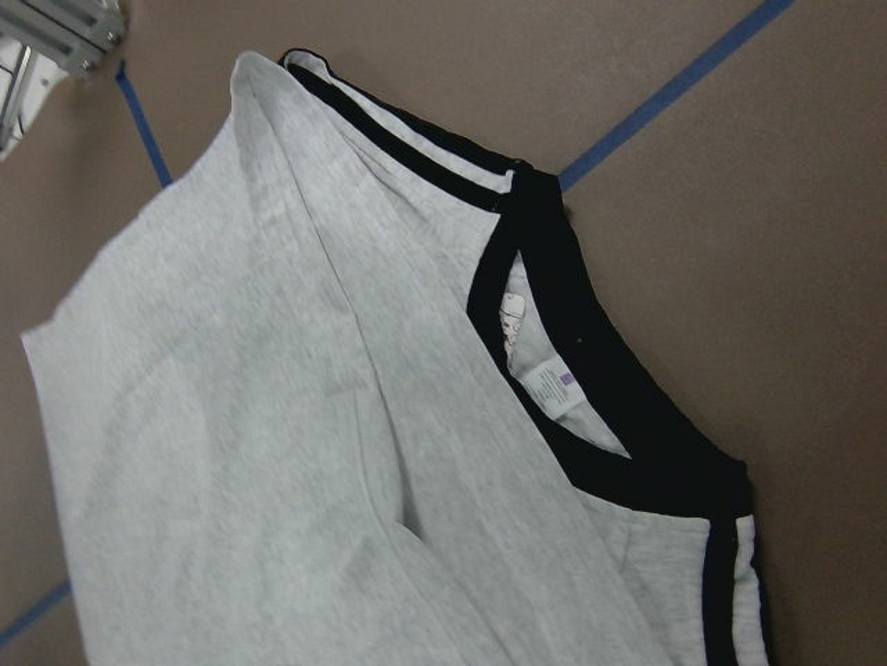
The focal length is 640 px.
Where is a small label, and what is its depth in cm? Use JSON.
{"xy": [552, 387], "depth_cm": 30.4}
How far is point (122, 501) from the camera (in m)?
0.425
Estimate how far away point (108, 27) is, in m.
0.518
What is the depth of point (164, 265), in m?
0.454
